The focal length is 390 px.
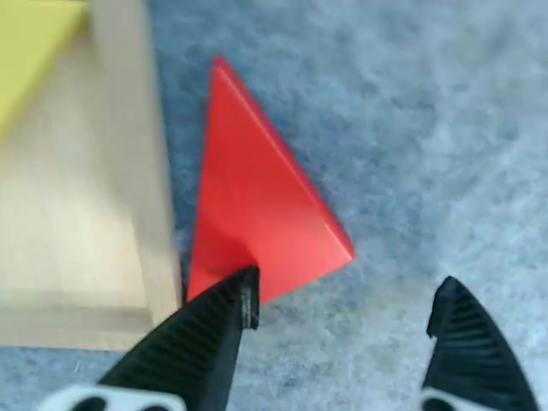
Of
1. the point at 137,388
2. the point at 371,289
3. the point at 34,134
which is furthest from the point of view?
the point at 371,289

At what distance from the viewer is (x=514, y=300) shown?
0.434ft

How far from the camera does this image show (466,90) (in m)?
0.099

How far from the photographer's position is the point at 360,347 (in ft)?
0.477

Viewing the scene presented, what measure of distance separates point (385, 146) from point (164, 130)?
0.200 feet

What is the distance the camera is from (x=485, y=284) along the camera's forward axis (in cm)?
12.9

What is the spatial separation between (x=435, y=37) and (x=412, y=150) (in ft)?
0.094

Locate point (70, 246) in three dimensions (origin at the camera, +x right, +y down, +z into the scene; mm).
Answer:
(-68, 13, 124)

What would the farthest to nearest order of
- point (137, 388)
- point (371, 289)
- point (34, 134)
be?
point (371, 289) > point (34, 134) > point (137, 388)

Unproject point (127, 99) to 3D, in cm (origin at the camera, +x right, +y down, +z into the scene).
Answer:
(-3.8, -2.6, 9.5)

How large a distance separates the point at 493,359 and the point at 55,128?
0.123m

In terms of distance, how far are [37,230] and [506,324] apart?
161 millimetres

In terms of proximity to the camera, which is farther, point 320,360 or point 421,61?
point 320,360

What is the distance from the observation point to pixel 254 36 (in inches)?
3.70

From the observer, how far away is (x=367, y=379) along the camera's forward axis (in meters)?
0.155

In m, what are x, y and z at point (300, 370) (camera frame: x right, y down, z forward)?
(0.006, 0.065, 0.153)

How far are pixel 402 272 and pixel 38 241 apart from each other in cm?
11.8

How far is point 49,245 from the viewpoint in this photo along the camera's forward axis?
0.124 m

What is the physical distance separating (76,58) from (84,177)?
3.3 centimetres

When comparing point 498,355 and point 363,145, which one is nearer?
point 498,355

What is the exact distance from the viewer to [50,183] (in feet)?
0.372

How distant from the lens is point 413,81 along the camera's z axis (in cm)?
9.8

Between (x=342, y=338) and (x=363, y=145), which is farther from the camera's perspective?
(x=342, y=338)
